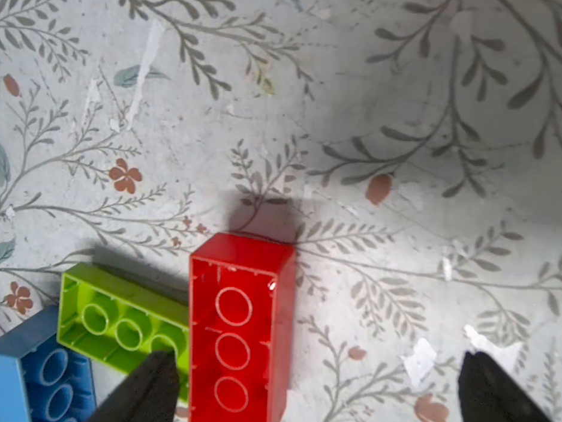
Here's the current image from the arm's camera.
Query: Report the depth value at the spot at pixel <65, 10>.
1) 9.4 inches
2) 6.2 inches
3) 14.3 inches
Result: 2)
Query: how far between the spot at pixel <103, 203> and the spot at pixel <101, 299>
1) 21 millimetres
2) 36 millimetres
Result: 2)
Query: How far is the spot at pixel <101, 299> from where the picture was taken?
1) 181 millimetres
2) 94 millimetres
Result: 1)
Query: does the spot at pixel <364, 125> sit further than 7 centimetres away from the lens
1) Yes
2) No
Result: 1)
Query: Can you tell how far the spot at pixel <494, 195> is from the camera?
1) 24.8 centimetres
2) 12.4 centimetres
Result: 2)
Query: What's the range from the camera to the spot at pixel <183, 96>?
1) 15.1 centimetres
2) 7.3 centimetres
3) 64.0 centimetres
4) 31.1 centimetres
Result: 1)
